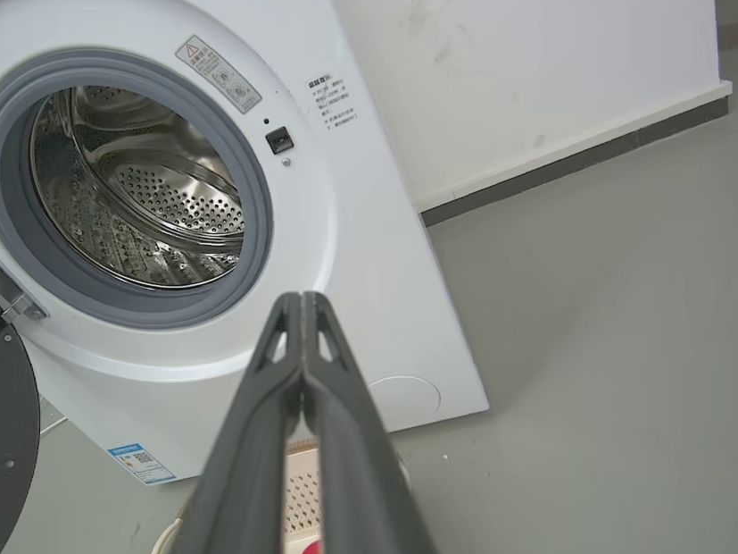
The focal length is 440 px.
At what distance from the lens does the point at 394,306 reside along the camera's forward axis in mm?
533

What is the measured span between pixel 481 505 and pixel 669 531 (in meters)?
0.192

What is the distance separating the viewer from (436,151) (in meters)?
1.024

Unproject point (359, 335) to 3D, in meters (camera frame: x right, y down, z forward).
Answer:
(-0.014, 0.073, 0.554)

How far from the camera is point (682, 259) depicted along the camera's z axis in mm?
779

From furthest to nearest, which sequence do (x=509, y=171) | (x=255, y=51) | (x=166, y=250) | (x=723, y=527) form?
(x=509, y=171) > (x=166, y=250) > (x=723, y=527) > (x=255, y=51)

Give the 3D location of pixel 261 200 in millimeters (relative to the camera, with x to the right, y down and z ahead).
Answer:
(-117, -83, 467)

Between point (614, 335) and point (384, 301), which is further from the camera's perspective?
point (614, 335)

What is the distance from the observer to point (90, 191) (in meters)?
0.771

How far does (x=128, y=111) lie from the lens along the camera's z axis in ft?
2.473

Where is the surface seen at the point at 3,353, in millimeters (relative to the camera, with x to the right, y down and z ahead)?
(-449, 95, 471)

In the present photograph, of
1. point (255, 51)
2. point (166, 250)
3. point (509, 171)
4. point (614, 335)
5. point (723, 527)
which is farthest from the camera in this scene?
point (509, 171)

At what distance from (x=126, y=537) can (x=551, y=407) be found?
0.734 meters

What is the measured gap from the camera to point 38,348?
1.801 ft

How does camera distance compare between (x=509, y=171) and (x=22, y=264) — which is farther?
(x=509, y=171)

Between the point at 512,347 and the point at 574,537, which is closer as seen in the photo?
the point at 574,537

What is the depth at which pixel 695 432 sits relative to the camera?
22.37 inches

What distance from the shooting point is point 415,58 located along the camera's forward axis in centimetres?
91.9

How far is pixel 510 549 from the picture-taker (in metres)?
0.529

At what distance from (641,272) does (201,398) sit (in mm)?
727

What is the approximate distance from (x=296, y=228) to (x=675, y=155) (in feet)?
2.908

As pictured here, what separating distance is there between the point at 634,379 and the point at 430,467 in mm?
298

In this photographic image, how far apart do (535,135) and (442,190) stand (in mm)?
222
